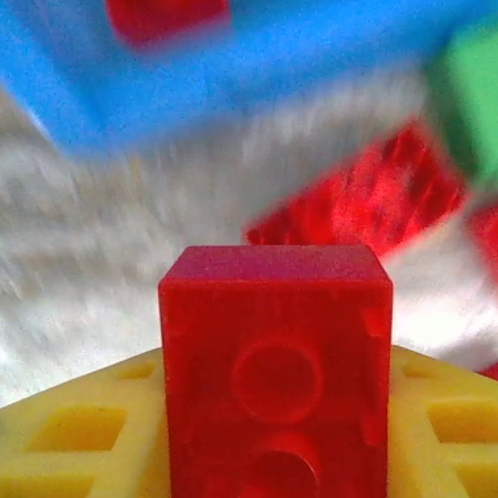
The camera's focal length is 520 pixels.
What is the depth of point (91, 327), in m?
0.178
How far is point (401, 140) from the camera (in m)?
0.158
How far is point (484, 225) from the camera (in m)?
0.158
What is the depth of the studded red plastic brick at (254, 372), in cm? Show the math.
Actual size ≈ 2.7 cm
Edge pixels: (166, 372), (387, 372)
Apparent size = 387 - 166 = 221 px
Depth = focal length * actual size / apparent size = 520 * 2.7 / 221 = 6.4 cm
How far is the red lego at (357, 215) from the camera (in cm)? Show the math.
Actual size ≈ 2.9 cm
Edge pixels: (330, 174), (384, 254)
Apparent size = sqrt((384 - 330)^2 + (254 - 174)^2) = 97 px
Depth = focal length * actual size / apparent size = 520 * 2.9 / 97 = 15.5 cm
